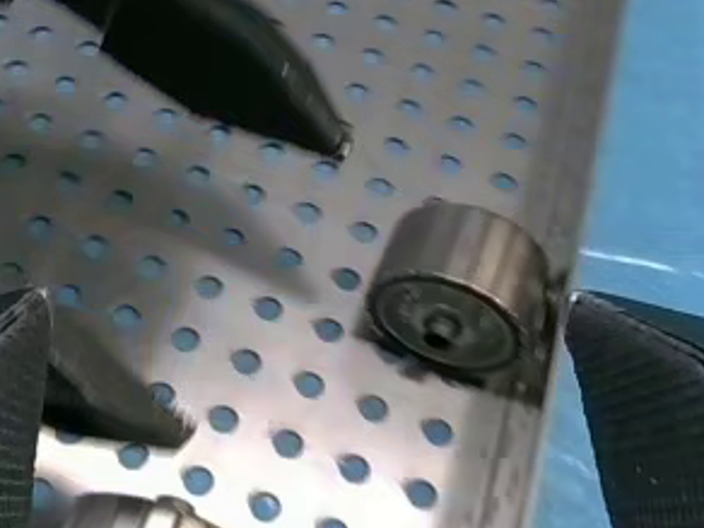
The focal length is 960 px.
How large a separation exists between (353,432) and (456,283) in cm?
4.2

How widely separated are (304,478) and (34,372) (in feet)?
0.369

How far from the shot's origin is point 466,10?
0.958ft

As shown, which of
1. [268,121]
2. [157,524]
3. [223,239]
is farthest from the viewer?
[223,239]

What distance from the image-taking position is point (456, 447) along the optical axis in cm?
21.0

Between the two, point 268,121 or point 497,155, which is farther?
point 497,155

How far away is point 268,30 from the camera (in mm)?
185

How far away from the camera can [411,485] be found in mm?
204

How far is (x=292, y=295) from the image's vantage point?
0.226m

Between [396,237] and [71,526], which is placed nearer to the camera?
[71,526]

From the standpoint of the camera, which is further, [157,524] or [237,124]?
[237,124]

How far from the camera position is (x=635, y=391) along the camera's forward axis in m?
0.095

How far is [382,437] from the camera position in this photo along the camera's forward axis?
8.24 inches

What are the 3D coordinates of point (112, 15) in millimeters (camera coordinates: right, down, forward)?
(-48, -50, 184)

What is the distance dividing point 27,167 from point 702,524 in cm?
19.2

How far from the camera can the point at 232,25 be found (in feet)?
0.590

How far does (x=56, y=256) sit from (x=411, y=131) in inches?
4.03

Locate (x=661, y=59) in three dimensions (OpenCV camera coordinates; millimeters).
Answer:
(89, -60, 290)

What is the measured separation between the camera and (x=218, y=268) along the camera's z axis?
0.227 metres

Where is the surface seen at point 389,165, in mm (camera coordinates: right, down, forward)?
(9, -26, 255)

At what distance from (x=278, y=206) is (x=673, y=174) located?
4.15 inches

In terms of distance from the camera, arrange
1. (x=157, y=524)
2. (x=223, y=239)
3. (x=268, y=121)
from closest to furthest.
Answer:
(x=157, y=524), (x=268, y=121), (x=223, y=239)

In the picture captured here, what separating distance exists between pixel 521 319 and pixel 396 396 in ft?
0.118
